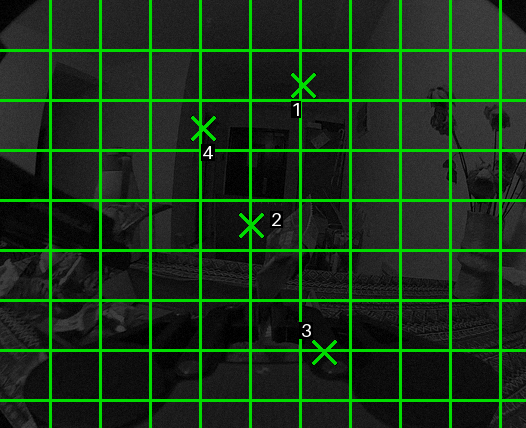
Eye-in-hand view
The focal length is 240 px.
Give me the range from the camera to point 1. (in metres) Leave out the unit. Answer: 3.49
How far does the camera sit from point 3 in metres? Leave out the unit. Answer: 0.06
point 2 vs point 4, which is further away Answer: point 4
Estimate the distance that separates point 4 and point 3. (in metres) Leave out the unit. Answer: 3.88
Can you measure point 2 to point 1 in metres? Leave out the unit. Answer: 3.44
